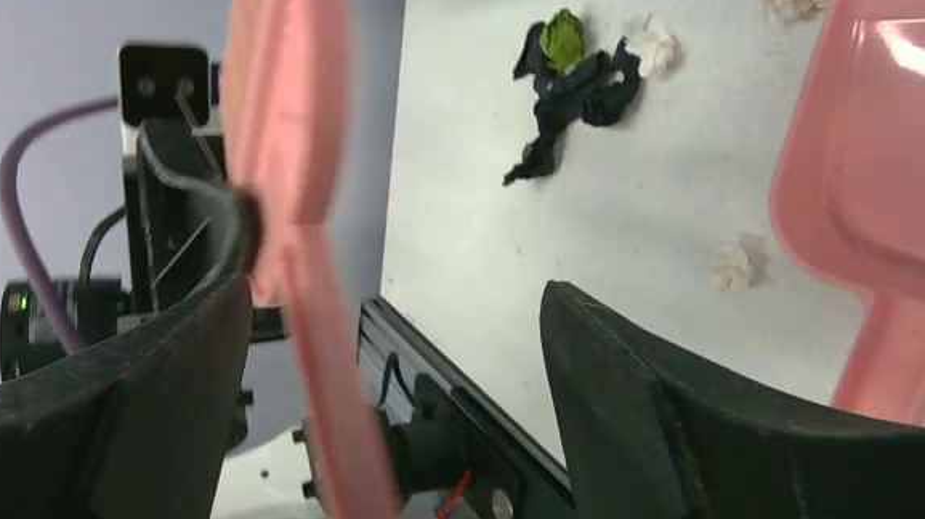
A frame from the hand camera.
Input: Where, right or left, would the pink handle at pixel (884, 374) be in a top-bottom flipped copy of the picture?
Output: Right.
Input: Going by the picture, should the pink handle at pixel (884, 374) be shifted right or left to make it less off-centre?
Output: Left.
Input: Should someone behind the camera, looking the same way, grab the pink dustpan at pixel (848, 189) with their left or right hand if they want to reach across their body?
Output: Left.
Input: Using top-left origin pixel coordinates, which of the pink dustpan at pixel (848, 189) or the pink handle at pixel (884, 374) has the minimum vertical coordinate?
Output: The pink dustpan.
